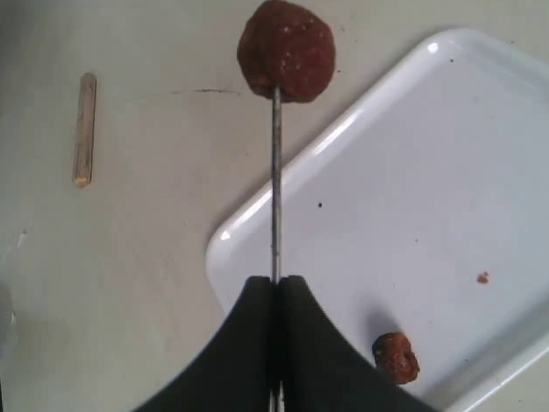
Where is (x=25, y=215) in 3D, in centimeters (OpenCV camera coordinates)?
(-30.4, 1.1, 53.3)

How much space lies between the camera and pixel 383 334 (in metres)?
0.24

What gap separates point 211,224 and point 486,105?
0.22 meters

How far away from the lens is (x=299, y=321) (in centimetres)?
9.1

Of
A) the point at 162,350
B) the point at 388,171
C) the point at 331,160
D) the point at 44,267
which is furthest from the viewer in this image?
the point at 44,267

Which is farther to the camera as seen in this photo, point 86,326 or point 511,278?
point 86,326

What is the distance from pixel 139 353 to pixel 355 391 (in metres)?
0.32

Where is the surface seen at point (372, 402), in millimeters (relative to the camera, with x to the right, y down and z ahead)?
(14, 28, 64)

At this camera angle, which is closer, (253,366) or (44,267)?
(253,366)

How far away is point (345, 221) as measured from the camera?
29.5 cm

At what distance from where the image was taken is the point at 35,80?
0.68 meters

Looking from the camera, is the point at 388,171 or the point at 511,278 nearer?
the point at 511,278

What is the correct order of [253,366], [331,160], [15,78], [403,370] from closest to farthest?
[253,366] < [403,370] < [331,160] < [15,78]

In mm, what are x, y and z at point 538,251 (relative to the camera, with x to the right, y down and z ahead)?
(138, 23, 231)

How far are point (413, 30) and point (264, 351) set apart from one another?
0.31 metres

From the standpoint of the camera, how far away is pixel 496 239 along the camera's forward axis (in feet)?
0.80

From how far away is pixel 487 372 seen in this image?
21.9 centimetres

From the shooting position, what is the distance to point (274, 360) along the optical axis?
0.11 meters

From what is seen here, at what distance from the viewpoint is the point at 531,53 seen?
27.3 centimetres

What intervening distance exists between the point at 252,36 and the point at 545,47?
0.24 m

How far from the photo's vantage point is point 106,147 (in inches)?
19.56

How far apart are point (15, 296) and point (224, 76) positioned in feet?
1.08

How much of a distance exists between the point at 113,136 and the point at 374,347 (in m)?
0.39
